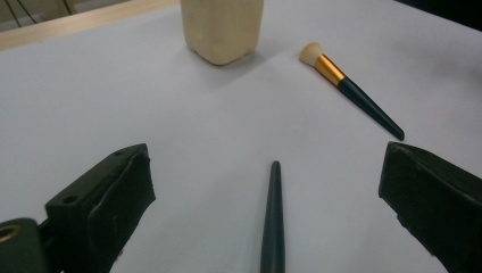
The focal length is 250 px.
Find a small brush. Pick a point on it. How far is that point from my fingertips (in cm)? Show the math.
Where the fingertips would meet: at (263, 151), depth: about 11.2 cm
Small brush: at (314, 58), depth: about 32.8 cm
Forward = object depth - fingertip depth = 32.8 - 11.2 = 21.6 cm
Right of the fingertips: about 8.8 cm
Down from the fingertips: about -11.1 cm
Straight-line distance = sqrt(forward^2 + right^2 + down^2) = sqrt(21.6^2 + 8.8^2 + (-11.1)^2) = 25.8 cm
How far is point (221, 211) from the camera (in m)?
0.201
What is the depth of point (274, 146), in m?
0.248
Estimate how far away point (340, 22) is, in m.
0.435
